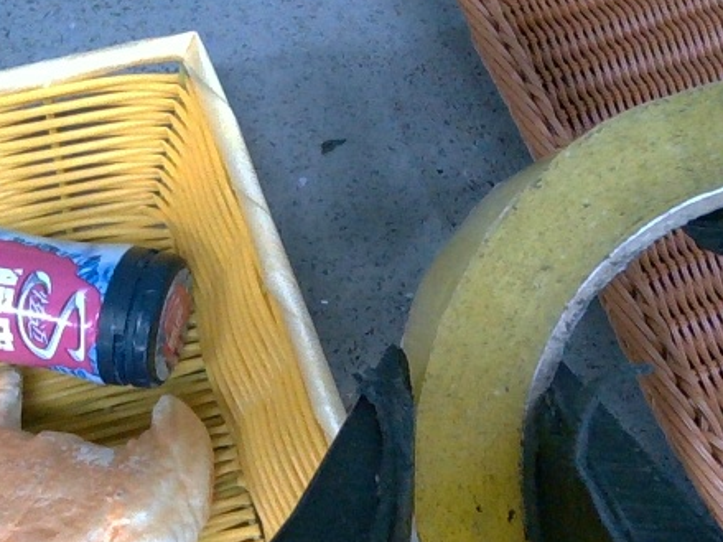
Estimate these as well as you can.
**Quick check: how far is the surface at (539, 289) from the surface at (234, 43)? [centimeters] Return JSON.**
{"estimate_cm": 26.8}

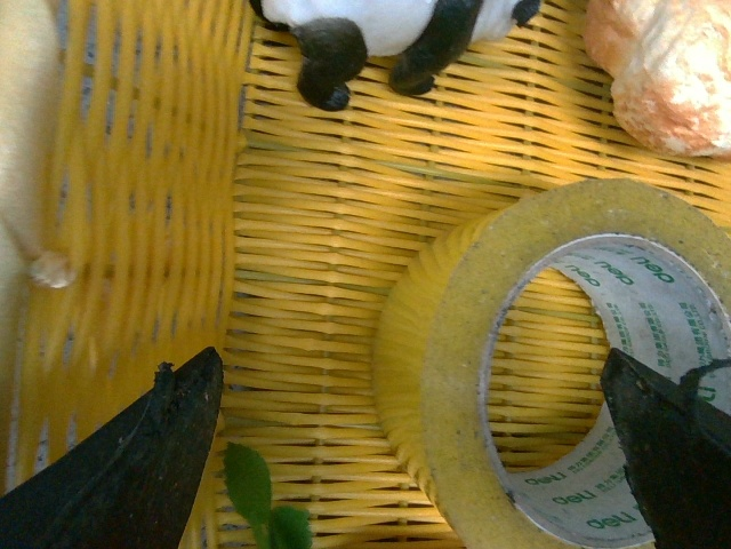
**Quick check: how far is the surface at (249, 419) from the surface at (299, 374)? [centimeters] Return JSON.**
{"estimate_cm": 2.1}

